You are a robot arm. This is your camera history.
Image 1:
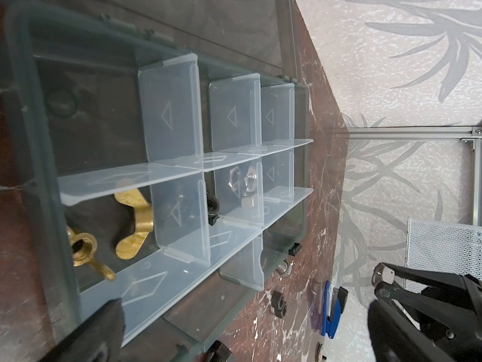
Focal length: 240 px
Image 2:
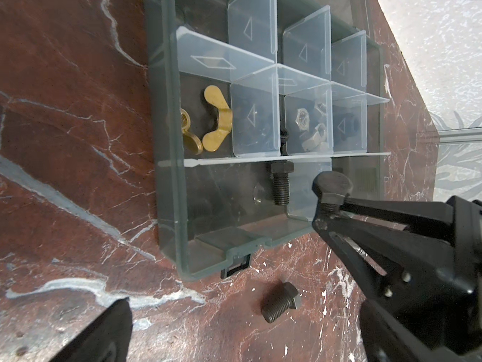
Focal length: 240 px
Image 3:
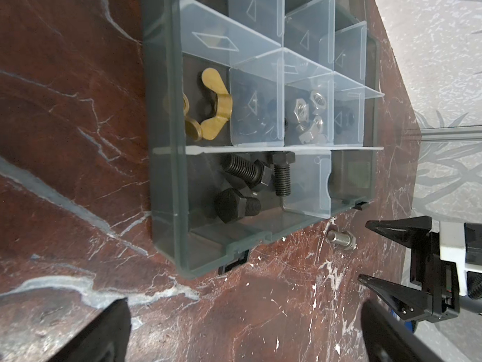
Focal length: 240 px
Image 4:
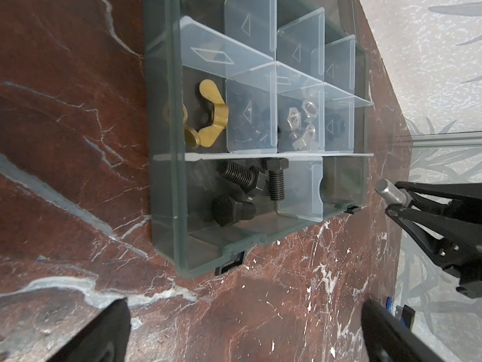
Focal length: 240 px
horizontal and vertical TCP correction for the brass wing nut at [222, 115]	19 millimeters to the left / 42 millimeters up.
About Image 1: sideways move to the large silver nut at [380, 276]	140 millimeters to the right.
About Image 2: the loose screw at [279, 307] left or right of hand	Right.
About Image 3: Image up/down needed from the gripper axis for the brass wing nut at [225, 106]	Up.
